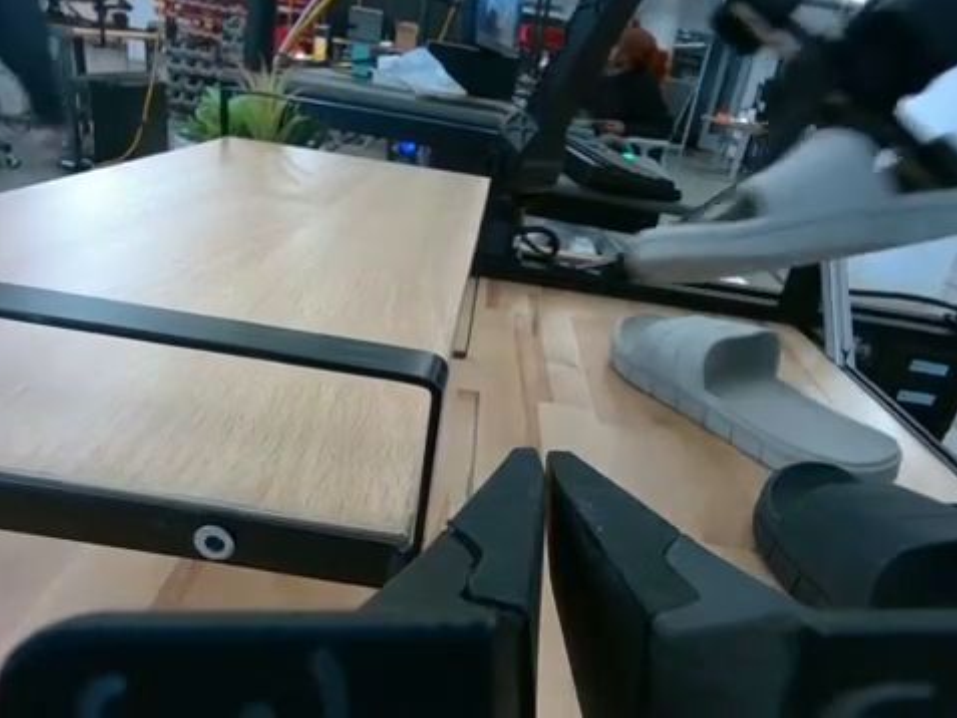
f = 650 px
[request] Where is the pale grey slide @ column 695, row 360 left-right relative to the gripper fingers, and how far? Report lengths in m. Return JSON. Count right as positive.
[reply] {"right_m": 0.134}
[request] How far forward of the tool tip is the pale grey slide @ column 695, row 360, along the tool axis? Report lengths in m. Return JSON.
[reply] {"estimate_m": 0.328}
